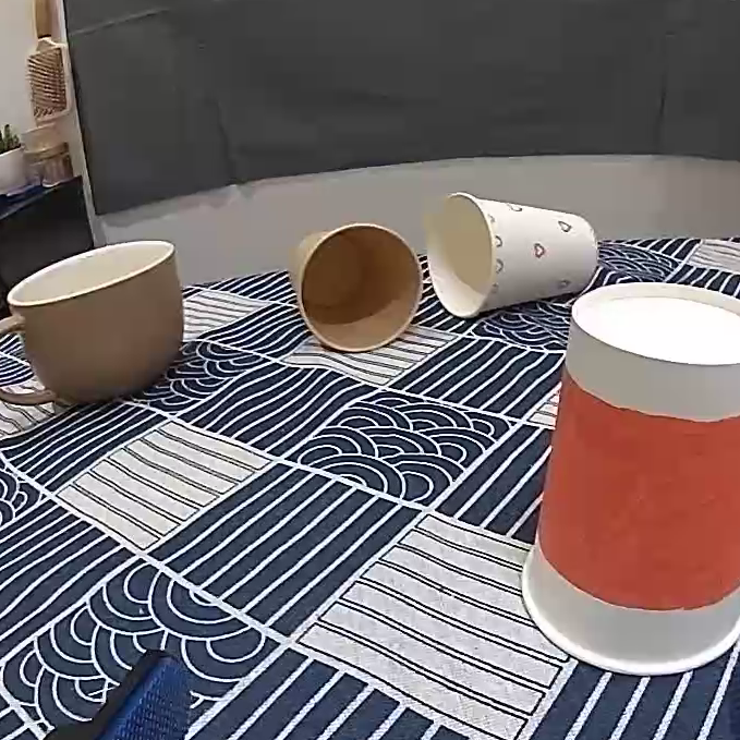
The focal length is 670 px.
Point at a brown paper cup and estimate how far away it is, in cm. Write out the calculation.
Location: (356, 277)
Opposite edges: (297, 300), (420, 274)
Span in the image = √((420 - 297)² + (300 - 274)²) = 126 px
Actual span ≈ 7.0 cm
Distance = focal length · actual span / span in the image = 670 · 7.0 / 126 = 37.2 cm
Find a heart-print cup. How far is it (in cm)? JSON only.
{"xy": [489, 252], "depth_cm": 37.2}
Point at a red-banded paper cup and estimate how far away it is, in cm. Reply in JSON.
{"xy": [641, 562], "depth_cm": 16.1}
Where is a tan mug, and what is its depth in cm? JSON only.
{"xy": [102, 316], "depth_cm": 29.2}
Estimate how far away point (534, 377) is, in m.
0.326
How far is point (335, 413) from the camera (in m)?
0.301
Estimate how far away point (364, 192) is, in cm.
95.5
